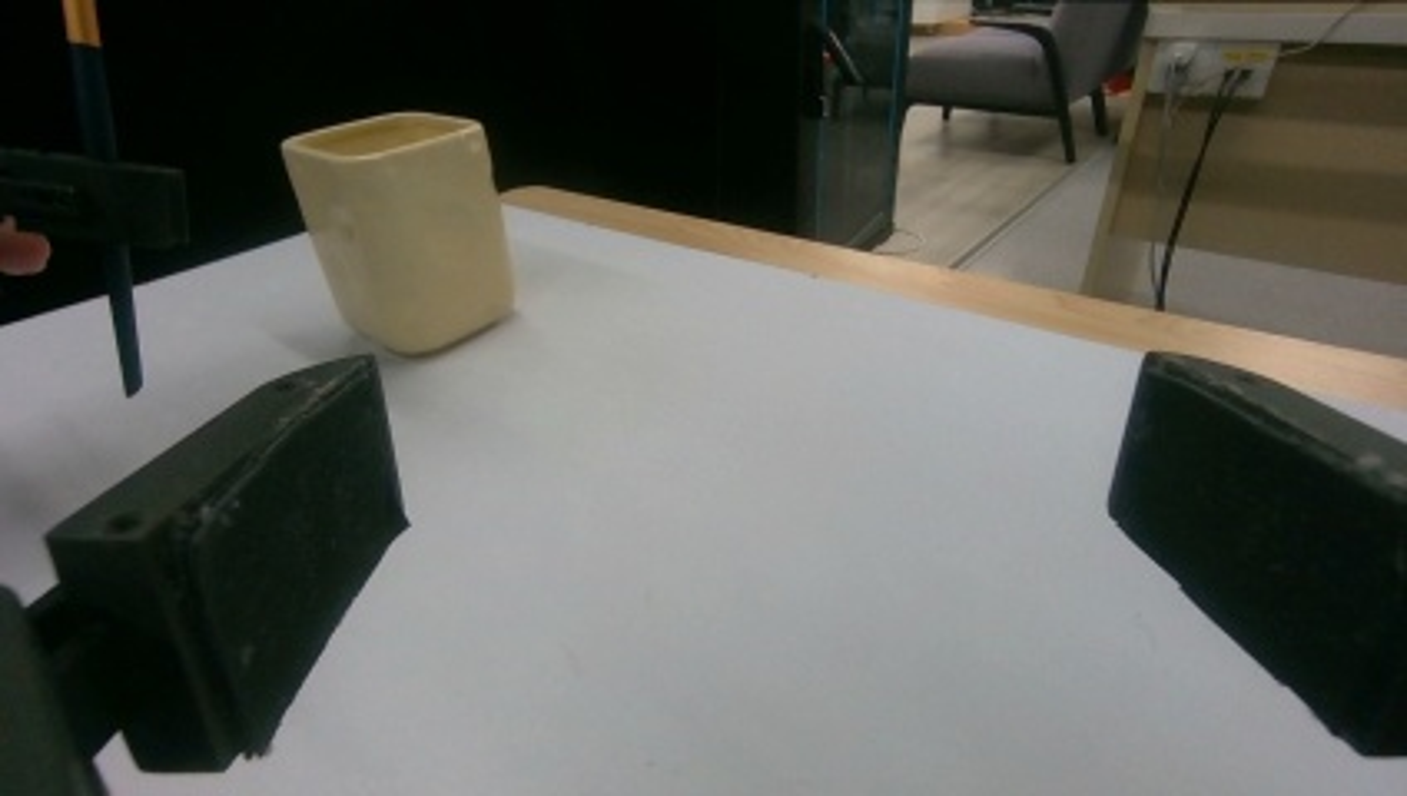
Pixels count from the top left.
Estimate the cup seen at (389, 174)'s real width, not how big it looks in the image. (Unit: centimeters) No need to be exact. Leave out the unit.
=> 10
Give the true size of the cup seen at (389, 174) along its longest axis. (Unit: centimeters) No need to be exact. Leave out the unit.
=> 14
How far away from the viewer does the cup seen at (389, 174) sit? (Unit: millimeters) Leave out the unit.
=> 341
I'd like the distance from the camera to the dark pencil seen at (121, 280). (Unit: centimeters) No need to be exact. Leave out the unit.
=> 25
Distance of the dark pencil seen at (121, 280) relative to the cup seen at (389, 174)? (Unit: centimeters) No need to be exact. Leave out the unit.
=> 12
